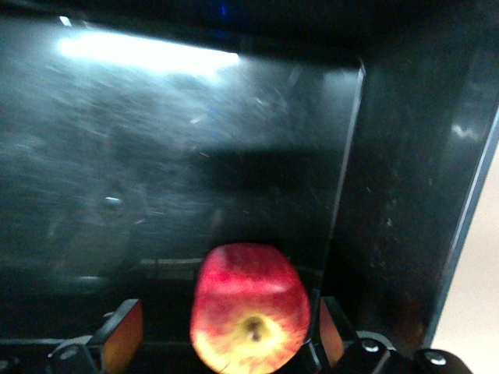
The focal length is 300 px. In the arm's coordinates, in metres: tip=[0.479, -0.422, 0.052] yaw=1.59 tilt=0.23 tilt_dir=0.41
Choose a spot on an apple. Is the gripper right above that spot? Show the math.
Apple: at (249, 308)
Going straight down, the gripper lands at: (232, 304)
Offset right in the picture: about 0.009 m
Offset up in the picture: about 0.004 m
Picture right, in the arm's axes = (cos(yaw), sin(yaw)) = (cos(1.59), sin(1.59)) = (-0.019, 1.000)
Picture up, in the arm's axes = (-sin(yaw), cos(yaw)) = (-1.000, -0.019)
Move = offset right * picture right + offset up * picture up = 0.009 * (-0.019, 1.000) + 0.004 * (-1.000, -0.019) = (-0.004, 0.009) m
Target = tip + move = (0.479, -0.422) + (-0.004, 0.009) = (0.475, -0.413) m
Length of the move = sqrt((-0.004)^2 + 0.009^2) = 0.010 m
Lined up (within 0.02 m)? 0.010 < 0.02, so yes
